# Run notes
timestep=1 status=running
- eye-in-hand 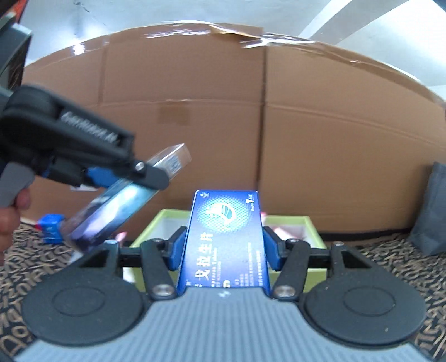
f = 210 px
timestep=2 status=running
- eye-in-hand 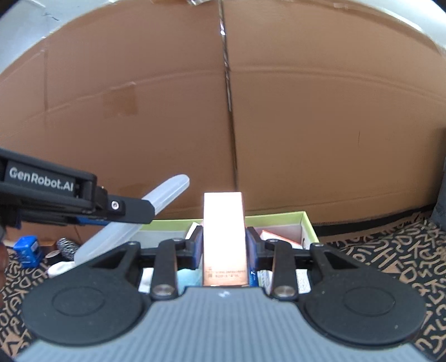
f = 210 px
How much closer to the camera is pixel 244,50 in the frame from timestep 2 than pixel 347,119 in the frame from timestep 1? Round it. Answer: 0.12m
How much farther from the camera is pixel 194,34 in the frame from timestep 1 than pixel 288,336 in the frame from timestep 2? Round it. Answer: 0.30m
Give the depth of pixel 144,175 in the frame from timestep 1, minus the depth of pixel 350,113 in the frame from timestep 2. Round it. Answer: -0.15m
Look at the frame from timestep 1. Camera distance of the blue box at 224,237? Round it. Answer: approximately 0.12m
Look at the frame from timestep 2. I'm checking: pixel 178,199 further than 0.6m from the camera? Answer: no
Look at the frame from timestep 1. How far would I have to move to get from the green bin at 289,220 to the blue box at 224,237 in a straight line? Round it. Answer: approximately 0.28m
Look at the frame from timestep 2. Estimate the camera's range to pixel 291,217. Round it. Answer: approximately 0.28m
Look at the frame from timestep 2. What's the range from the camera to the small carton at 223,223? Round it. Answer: approximately 0.14m
